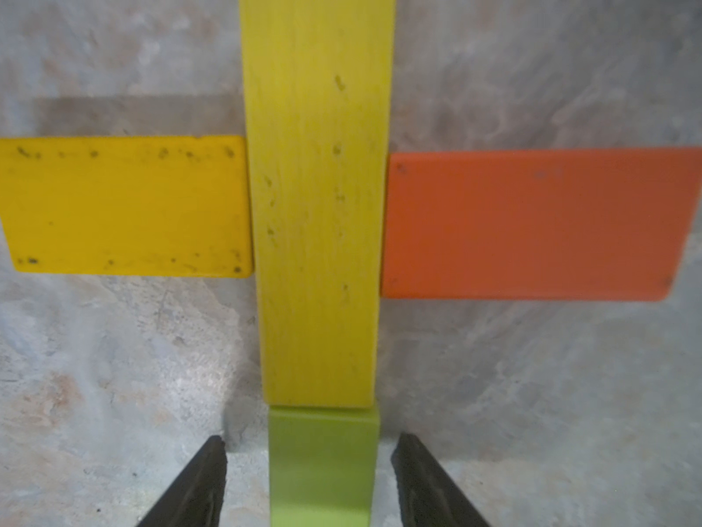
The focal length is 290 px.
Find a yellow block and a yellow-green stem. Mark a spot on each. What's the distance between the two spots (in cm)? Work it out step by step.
Yellow block: at (121, 205), depth ~ 6.8 cm
Yellow-green stem: at (324, 466), depth ~ 7.9 cm
Gap across the image ~ 7.8 cm
Depth gap = 7.9 - 6.8 = 1.1 cm
Straight-line distance = sqrt(gap across the image**2 + depth gap**2) = sqrt(7.8**2 + 1.1**2) = 7.9 cm
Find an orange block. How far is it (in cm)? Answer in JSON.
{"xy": [536, 223], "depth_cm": 6.2}
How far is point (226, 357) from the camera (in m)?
0.092
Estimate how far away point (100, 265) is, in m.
0.072
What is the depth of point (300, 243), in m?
0.066
